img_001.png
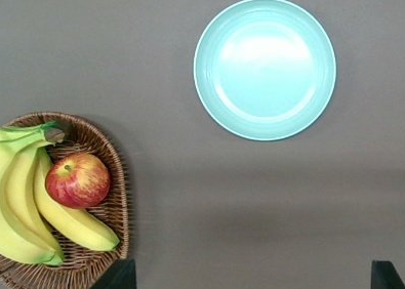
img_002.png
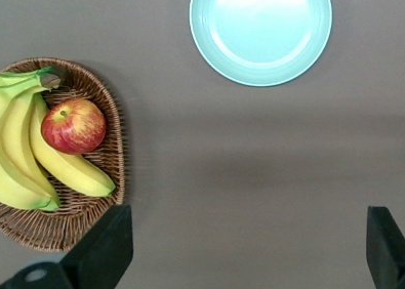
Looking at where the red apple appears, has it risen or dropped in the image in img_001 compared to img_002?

Dropped.

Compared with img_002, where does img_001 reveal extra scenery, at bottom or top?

Top.

